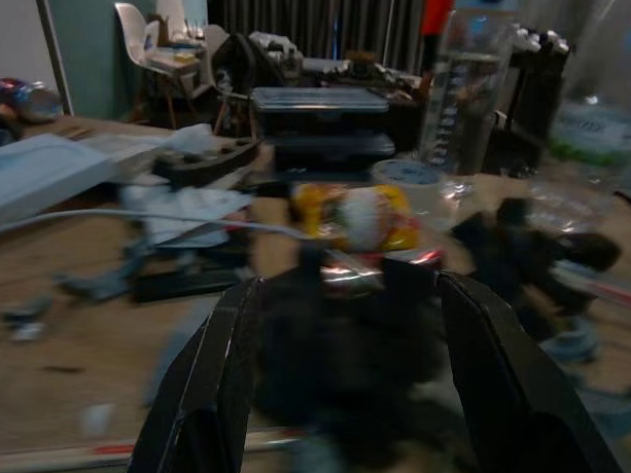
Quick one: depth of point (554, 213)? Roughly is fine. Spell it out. forty-four centimetres
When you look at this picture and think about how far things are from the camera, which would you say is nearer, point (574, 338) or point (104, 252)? point (574, 338)
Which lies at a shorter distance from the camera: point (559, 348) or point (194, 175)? point (559, 348)
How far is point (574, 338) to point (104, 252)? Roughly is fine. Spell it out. thirty-four centimetres
